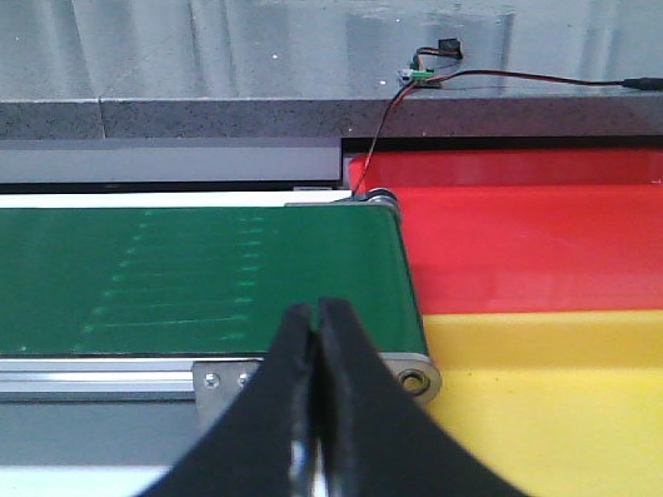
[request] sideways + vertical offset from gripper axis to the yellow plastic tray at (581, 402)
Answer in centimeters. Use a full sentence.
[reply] Aligning the claw with the yellow plastic tray at (581, 402) in the gripper's frame takes 14.6 cm to the right and 16.5 cm down.
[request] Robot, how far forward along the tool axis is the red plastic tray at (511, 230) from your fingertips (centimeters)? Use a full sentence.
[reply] The red plastic tray at (511, 230) lies ahead of the gripper tips, along the gripper axis, by 37.7 cm.
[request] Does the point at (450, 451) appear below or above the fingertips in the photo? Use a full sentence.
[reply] The point at (450, 451) appears below the fingertips in the photo.
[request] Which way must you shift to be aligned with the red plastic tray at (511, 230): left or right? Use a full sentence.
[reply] The red plastic tray at (511, 230) lies to the gripper's right.
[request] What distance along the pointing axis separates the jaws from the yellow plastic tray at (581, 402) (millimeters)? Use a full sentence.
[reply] Moving straight along its axis, the tool tip reaches the level of the yellow plastic tray at (581, 402) after 184 mm.
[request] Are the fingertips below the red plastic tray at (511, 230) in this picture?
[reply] Yes.
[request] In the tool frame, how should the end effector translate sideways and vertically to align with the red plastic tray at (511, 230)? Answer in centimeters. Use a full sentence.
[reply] The in-plane displacement from the gripper axis to the red plastic tray at (511, 230) amounts to 16.2 cm to the right and 15.0 cm down.
